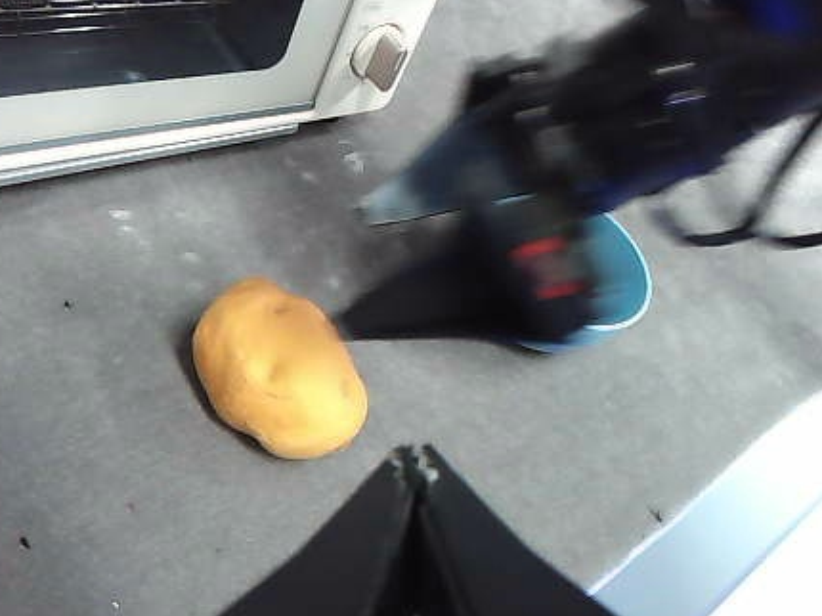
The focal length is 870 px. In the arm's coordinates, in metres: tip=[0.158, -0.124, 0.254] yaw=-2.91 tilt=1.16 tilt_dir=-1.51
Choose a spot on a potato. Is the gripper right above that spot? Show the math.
Potato: at (280, 368)
Spot straight below the gripper: below the picture
Gap right in the picture ≈ 0.010 m
Gap up in the picture ≈ 0.183 m
Picture right, in the arm's axes = (cos(yaw), sin(yaw)) = (cos(-2.91), sin(-2.91)) = (-0.973, -0.230)
Picture up, in the arm's axes = (-sin(yaw), cos(yaw)) = (0.230, -0.973)
Move = gap right × picture right + gap up × picture up = 0.010 × (-0.973, -0.230) + 0.183 × (0.230, -0.973) = (0.032, -0.180) m
Goal = tip + move = (0.158, -0.124) + (0.032, -0.180) = (0.190, -0.304) m
Distance to move = √(0.032² + (-0.180)²) = 0.183 m
Lined up (within 0.02 m)? 0.183 ≥ 0.02, so no
